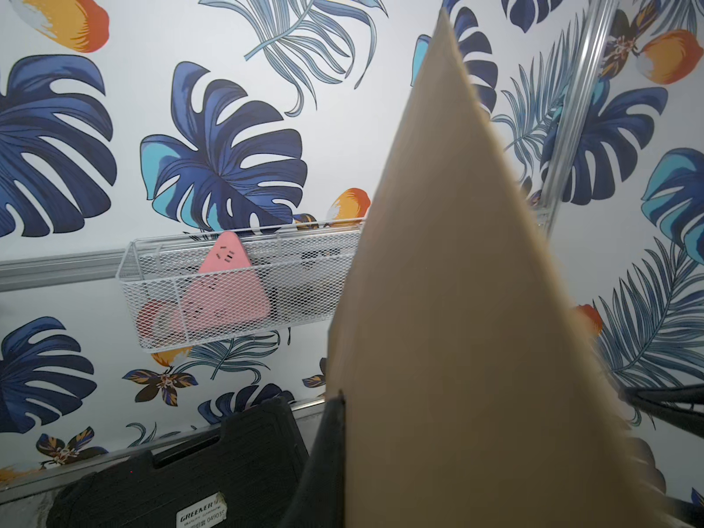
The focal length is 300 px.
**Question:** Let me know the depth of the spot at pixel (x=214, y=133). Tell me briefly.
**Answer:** The distance from the camera to the spot at pixel (x=214, y=133) is 411 millimetres.

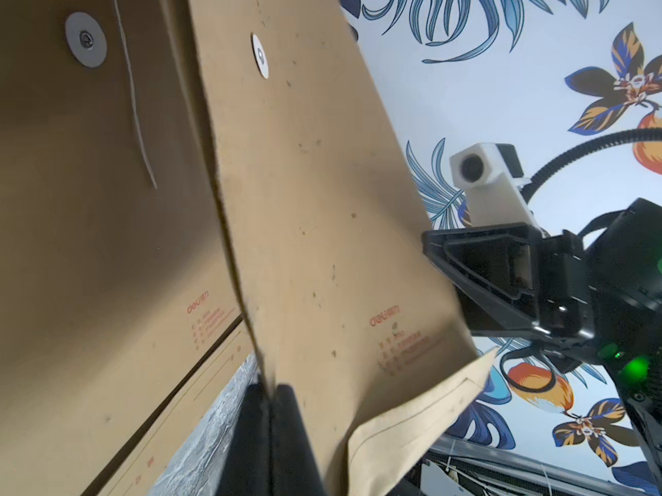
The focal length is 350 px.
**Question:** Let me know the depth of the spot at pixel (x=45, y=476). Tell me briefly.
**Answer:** The distance from the camera to the spot at pixel (x=45, y=476) is 155 millimetres.

